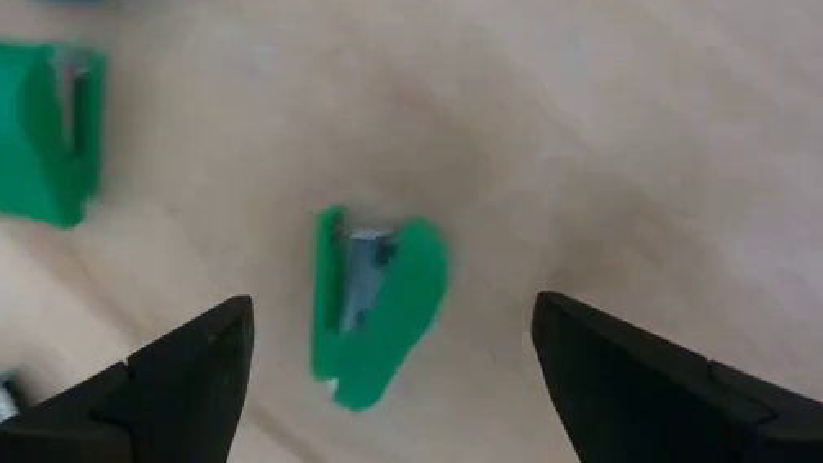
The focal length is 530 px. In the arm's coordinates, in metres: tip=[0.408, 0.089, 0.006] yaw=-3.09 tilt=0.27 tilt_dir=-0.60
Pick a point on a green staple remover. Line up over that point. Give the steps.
Green staple remover: at (378, 306)
Where the gripper would land: (391, 315)
Gap right in the picture ≈ -0.002 m
Gap up in the picture ≈ 0.002 m
Picture right, in the arm's axes = (cos(yaw), sin(yaw)) = (cos(-3.09), sin(-3.09)) = (-0.999, -0.052)
Picture up, in the arm's axes = (-sin(yaw), cos(yaw)) = (0.052, -0.999)
Move = gap right × picture right + gap up × picture up = -0.002 × (-0.999, -0.052) + 0.002 × (0.052, -0.999) = (0.002, -0.002) m
Goal = tip + move = (0.408, 0.089) + (0.002, -0.002) = (0.410, 0.087) m
Length of the move = √(0.002² + (-0.002)²) = 0.003 m
Already lined up (within 0.02 m)? 0.003 < 0.02, so yes
